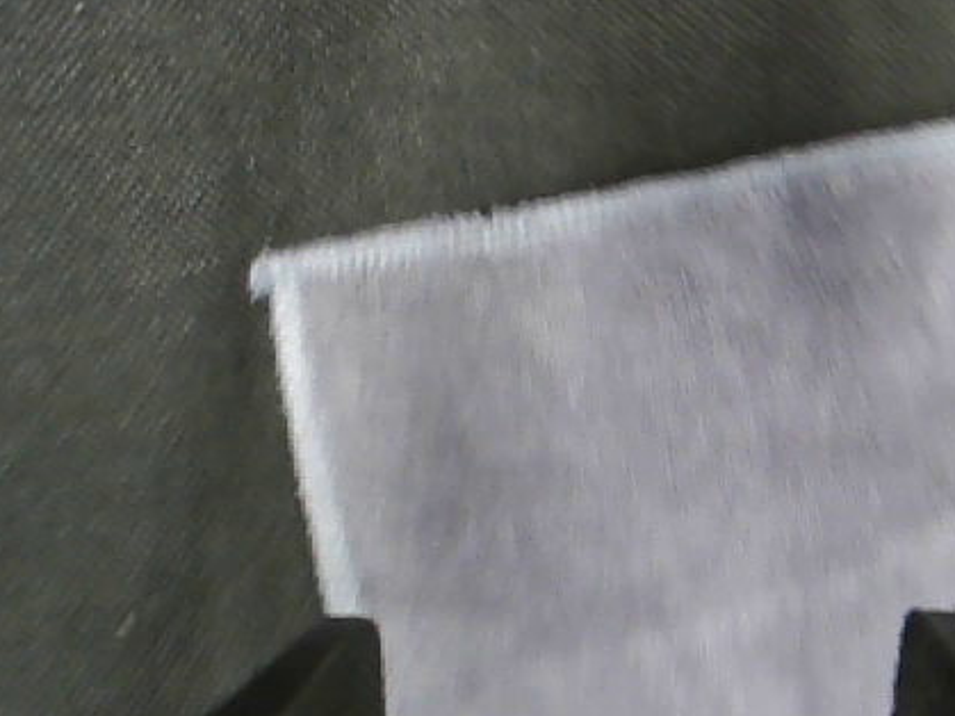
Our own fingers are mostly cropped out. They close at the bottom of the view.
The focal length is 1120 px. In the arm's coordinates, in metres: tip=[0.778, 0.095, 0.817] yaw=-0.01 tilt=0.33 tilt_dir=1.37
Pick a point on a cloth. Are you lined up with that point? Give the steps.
Cloth: at (648, 448)
Where the gripper would land: (597, 558)
Offset right in the image: about 0.010 m
Offset up in the image: about 0.020 m
Image right, in the arm's axes = (cos(yaw), sin(yaw)) = (cos(-0.01), sin(-0.01)) = (1.000, -0.010)
Image up, in the arm's axes = (-sin(yaw), cos(yaw)) = (0.010, 1.000)
Move = offset right * image right + offset up * image up = 0.010 * (1.000, -0.010) + 0.020 * (0.010, 1.000) = (0.010, 0.020) m
Goal = tip + move = (0.778, 0.095) + (0.010, 0.020) = (0.788, 0.115) m
Distance to move = sqrt(0.010^2 + 0.020^2) = 0.022 m
Lined up (within 0.02 m)? 0.022 >= 0.02, so no
